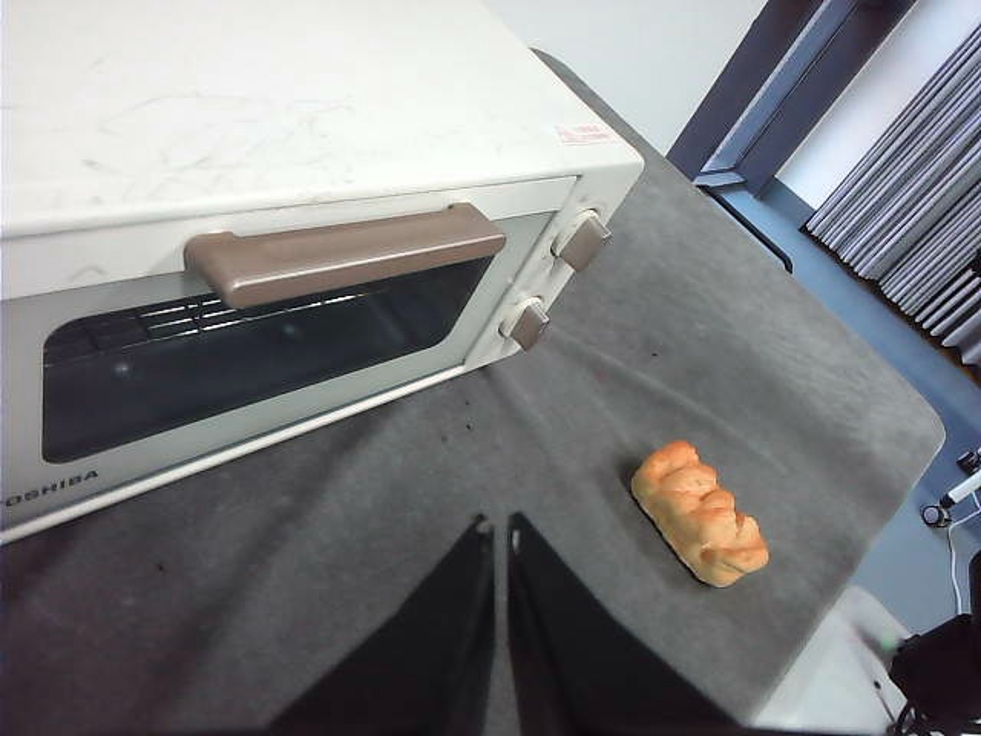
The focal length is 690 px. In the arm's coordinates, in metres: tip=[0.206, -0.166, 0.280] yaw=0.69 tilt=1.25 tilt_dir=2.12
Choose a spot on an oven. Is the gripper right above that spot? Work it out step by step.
Oven: at (232, 230)
Spot straight below the gripper: below the picture
Error right in the picture: about -0.080 m
Error up in the picture: about 0.139 m
Picture right, in the arm's axes = (cos(yaw), sin(yaw)) = (cos(0.69), sin(0.69)) = (0.771, 0.637)
Picture up, in the arm's axes = (-sin(yaw), cos(yaw)) = (-0.637, 0.771)
Move = error right * picture right + error up * picture up = -0.080 * (0.771, 0.637) + 0.139 * (-0.637, 0.771) = (-0.150, 0.056) m
Target = tip + move = (0.206, -0.166) + (-0.150, 0.056) = (0.056, -0.110) m
Length of the move = sqrt((-0.150)^2 + 0.056^2) = 0.160 m
Lined up (within 0.02 m)? 0.160 >= 0.02, so no
